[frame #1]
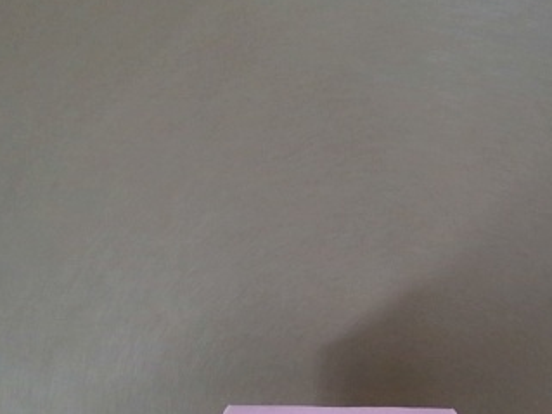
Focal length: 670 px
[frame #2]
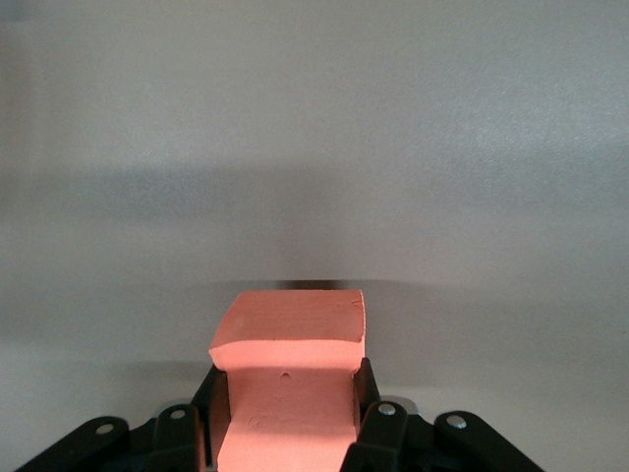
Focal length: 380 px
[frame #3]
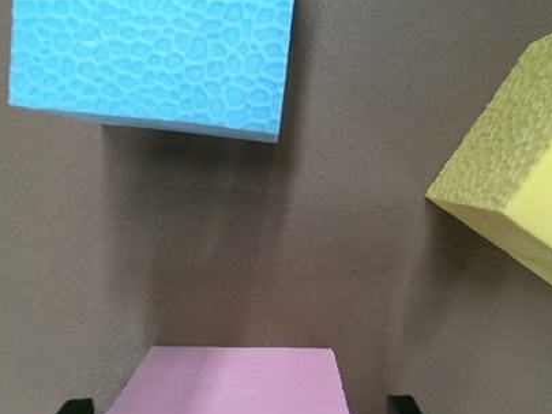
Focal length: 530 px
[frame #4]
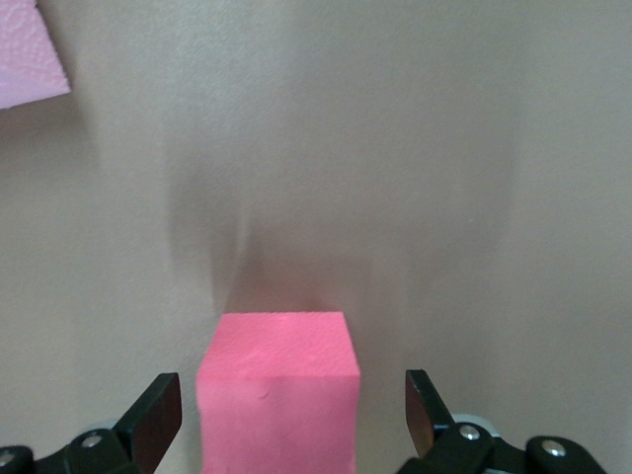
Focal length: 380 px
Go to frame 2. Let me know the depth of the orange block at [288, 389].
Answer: about 140mm
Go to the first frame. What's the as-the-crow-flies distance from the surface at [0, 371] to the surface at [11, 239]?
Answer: about 45mm
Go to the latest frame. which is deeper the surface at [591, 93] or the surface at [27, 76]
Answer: the surface at [591, 93]
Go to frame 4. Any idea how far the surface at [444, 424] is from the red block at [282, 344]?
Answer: about 68mm
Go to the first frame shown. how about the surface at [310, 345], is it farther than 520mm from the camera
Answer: nope
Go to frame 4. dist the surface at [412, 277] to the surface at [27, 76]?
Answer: about 180mm
